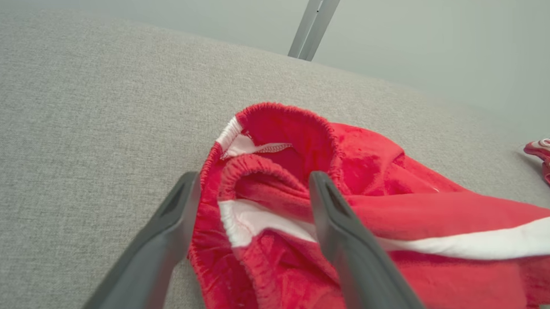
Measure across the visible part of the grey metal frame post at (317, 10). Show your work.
Physical size: about 7.1 cm
Endpoints: (306, 5), (331, 16)
Apparent size = sqrt((331 - 306)^2 + (16 - 5)^2) = 27 px
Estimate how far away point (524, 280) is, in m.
0.174
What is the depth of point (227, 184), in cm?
12.6
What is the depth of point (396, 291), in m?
0.061
